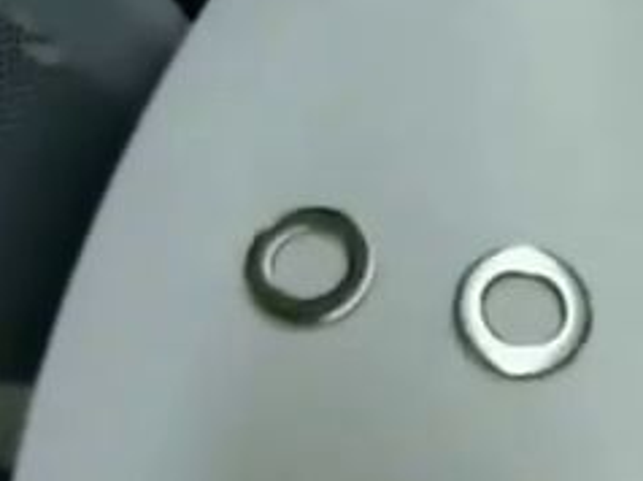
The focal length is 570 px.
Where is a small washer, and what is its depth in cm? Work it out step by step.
Pixel: (520, 263)
Opposite edges: (476, 264), (569, 357)
Size in the image = sqrt((569 - 476)^2 + (357 - 264)^2) = 132 px
Actual size ≈ 3.5 cm
Distance = focal length * actual size / size in the image = 570 * 3.5 / 132 = 15.1 cm
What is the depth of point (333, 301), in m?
0.150
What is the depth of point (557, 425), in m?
0.135
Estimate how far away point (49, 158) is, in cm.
17.0
